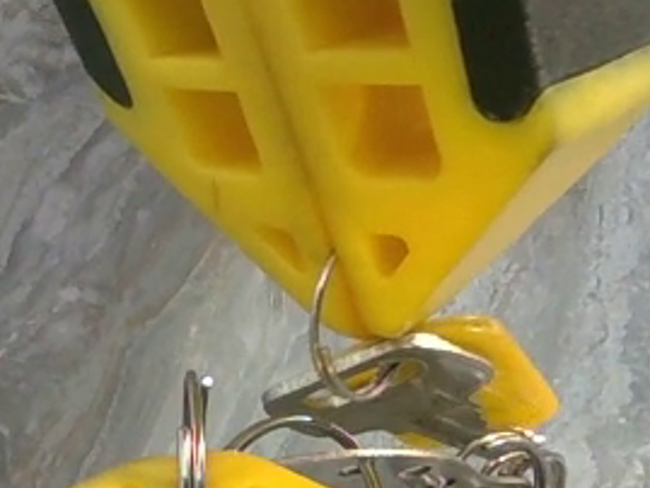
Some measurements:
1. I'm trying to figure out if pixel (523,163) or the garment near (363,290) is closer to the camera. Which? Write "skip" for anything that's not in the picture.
skip
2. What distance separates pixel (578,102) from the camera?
75 mm
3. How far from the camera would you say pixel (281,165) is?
92 mm
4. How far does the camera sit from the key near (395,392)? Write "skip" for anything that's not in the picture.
124 mm
